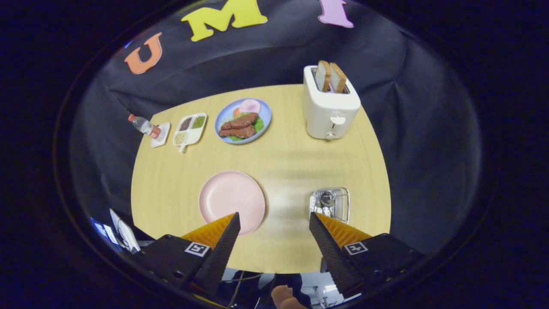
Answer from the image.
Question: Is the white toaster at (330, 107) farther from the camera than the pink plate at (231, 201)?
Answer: no

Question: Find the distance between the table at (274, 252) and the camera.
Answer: about 29.6 cm

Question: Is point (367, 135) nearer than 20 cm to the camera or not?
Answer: no

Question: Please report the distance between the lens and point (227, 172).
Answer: about 37.9 cm

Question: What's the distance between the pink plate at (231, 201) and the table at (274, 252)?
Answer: about 21.2 cm

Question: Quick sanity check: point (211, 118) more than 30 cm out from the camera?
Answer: yes

